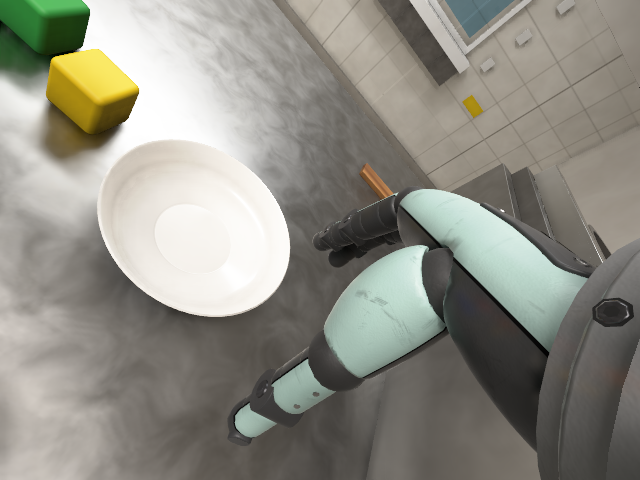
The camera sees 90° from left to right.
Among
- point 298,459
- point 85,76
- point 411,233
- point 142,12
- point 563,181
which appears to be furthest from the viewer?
point 563,181

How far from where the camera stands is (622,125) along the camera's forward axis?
2.770 metres

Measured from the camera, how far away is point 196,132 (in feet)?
1.697

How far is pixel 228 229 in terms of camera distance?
0.471 m

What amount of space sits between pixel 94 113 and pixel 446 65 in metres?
3.140

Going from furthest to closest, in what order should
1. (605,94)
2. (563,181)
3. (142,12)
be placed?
(605,94)
(563,181)
(142,12)

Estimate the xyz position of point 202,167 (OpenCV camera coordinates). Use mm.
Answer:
(-169, -104, 458)

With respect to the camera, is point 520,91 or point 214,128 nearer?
point 214,128

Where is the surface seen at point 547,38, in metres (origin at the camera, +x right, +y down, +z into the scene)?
(1.845, -1.634, 2.584)

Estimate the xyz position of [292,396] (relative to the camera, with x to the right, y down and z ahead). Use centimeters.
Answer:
(-0.8, 4.7, 9.6)

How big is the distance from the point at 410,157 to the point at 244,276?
340.1 cm

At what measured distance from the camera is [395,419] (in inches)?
19.52

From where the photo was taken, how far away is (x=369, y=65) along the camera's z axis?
312.6 centimetres

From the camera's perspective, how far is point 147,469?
11.95 inches

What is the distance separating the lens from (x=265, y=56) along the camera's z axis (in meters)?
0.758

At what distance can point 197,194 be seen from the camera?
1.492 feet

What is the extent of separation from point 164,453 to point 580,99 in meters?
3.711

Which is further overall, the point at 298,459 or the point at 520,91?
the point at 520,91

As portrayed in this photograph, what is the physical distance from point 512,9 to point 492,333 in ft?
11.241

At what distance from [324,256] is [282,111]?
34.7 cm

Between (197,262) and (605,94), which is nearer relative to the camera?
(197,262)

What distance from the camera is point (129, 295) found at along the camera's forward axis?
35.5 cm

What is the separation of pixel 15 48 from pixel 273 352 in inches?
19.45
